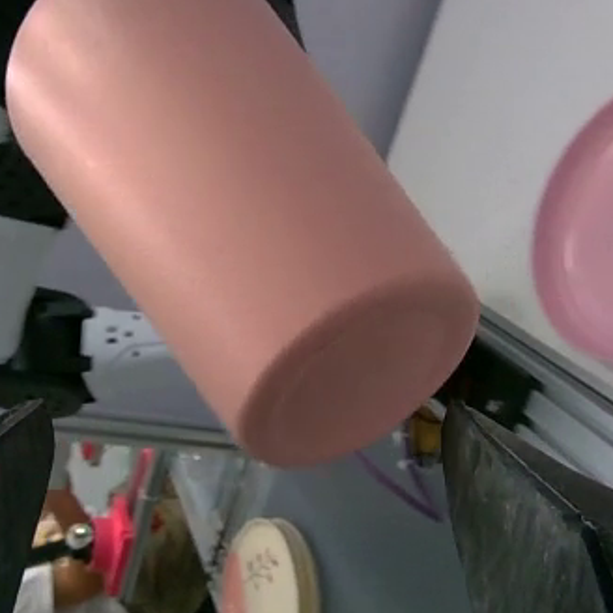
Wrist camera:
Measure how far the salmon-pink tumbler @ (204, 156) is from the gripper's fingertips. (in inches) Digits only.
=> 2.2
